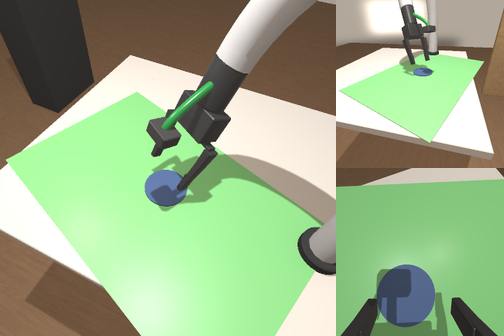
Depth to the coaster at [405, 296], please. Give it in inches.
6.7

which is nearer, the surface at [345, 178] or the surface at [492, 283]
surface at [492, 283]

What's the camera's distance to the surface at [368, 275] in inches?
6.6

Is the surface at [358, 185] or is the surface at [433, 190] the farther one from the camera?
surface at [358, 185]

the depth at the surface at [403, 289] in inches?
6.7

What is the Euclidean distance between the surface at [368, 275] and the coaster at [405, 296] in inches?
2.9

